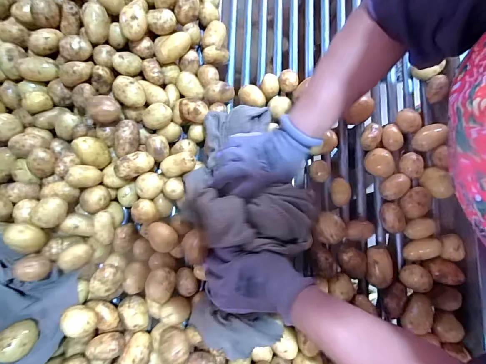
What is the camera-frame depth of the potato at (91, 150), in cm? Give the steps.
Opposite edges: (74, 152), (110, 152)
True size across the line of sight ≈ 5.3 cm
Size in pixels = 110 - 74 = 36 px
Focal length ≈ 280 px
Depth = focal length · true size / size in pixels = 280 · 5.3 / 36 = 41.2 cm
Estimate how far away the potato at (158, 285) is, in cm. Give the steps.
Opposite edges: (160, 268), (160, 304)
True size across the line of sight ≈ 5.3 cm
Size in pixels = 304 - 268 = 36 px
Depth = focal length · true size / size in pixels = 280 · 5.3 / 36 = 41.2 cm
